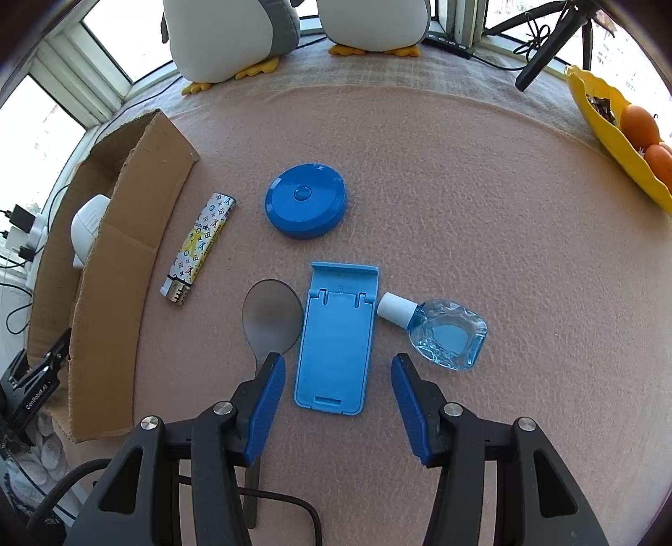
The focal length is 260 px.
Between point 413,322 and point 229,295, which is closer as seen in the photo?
point 413,322

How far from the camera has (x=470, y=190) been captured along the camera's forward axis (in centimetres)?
14.2

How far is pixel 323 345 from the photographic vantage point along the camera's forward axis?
13.0 centimetres

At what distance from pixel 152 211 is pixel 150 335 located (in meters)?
0.092

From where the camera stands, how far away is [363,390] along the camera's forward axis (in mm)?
123

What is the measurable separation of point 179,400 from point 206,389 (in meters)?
0.027

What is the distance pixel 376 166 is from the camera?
0.510 ft

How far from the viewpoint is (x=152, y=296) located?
0.160 metres

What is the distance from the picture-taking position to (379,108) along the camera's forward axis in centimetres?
17.0

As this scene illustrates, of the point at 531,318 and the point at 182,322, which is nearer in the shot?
the point at 531,318

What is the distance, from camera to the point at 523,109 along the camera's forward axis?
0.155 m

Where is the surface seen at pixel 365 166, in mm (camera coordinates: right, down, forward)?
(18, -82, 156)

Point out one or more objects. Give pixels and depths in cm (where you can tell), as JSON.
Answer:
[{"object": "clear blue dropper bottle", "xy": [444, 336]}, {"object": "flat blue phone stand", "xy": [336, 336], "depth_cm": 13.0}, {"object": "patterned lighter", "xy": [198, 248], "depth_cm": 15.1}, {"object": "blue round case", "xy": [306, 200], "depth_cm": 14.1}, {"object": "grey spoon", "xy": [272, 315], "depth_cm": 13.7}]

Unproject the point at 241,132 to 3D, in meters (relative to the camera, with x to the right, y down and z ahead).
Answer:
(-0.085, -0.141, 0.186)

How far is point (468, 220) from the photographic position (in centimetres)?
13.8

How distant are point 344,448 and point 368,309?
7.5 centimetres

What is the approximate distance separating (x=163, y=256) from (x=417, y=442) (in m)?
0.202
